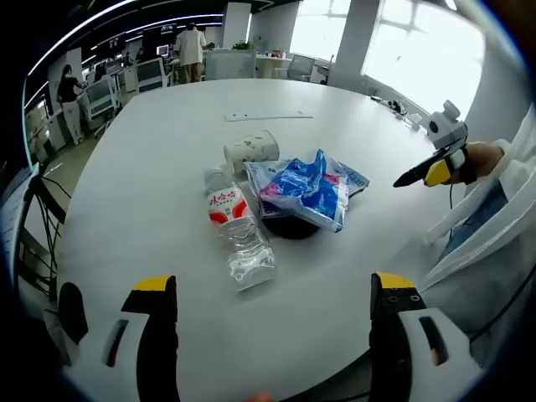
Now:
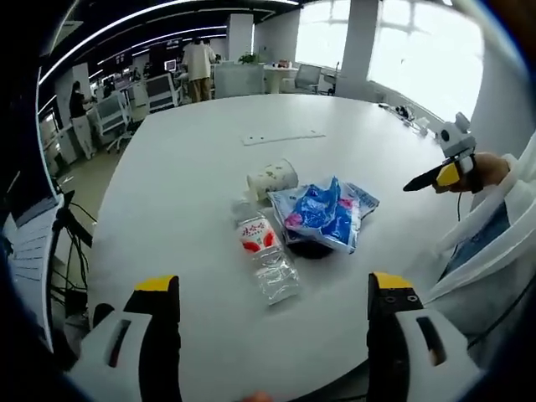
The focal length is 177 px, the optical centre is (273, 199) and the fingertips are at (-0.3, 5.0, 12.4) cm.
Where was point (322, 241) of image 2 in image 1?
[303, 216]
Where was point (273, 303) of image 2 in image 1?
[246, 288]
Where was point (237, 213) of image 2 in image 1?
[208, 183]
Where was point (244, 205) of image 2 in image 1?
[217, 175]
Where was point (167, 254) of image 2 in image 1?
[135, 229]
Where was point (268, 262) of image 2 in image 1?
[236, 236]
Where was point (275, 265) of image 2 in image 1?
[246, 241]
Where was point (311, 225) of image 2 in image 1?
[291, 196]
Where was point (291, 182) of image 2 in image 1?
[272, 155]
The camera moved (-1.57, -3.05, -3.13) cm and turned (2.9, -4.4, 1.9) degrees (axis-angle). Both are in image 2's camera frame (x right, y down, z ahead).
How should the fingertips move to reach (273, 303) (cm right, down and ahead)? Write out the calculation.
In image 1: (246, 288)
Lens distortion: too large to triangulate
Estimated depth ≈ 21.6 cm
Right of the camera ≈ 0.0 cm
Down from the camera ≈ 14.5 cm
Offset = (right, down, depth) − fingertips = (0.0, 14.5, 21.6) − (-0.3, 5.0, 12.4) = (0.3, 9.5, 9.2) cm
Between the fingers? no
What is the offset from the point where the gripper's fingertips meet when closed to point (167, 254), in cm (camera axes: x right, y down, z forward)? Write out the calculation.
In image 1: (135, 229)
Lens distortion: too large to triangulate
Estimated depth ≈ 25.2 cm
Right of the camera ≈ -18.2 cm
Down from the camera ≈ 9.4 cm
Offset = (right, down, depth) − fingertips = (-18.2, 9.4, 25.2) − (-0.3, 5.0, 12.4) = (-17.9, 4.4, 12.8) cm
Between the fingers? no
